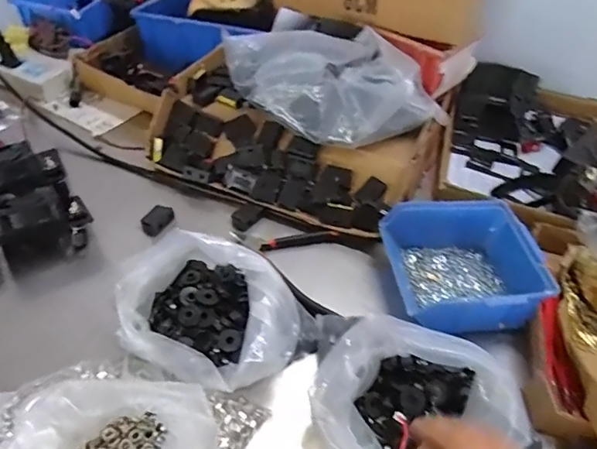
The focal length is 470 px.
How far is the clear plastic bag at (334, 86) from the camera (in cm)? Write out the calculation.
Edge pixels: (223, 31), (446, 121)
Actual span ≈ 27.6 cm
Span in the image = sqrt((446 - 223)^2 + (121 - 31)^2) = 240 px
Distance = focal length * actual span / span in the image = 470 * 27.6 / 240 = 54.0 cm
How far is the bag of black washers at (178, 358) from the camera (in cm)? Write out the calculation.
Edge pixels: (116, 308), (299, 308)
Actual span ≈ 15.0 cm
Span in the image = 299 - 116 = 183 px
Distance = focal length * actual span / span in the image = 470 * 15.0 / 183 = 38.5 cm
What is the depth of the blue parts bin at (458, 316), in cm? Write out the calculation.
Edge pixels: (390, 267), (547, 267)
Actual span ≈ 15.5 cm
Span in the image = 547 - 390 = 157 px
Distance = focal length * actual span / span in the image = 470 * 15.5 / 157 = 46.4 cm
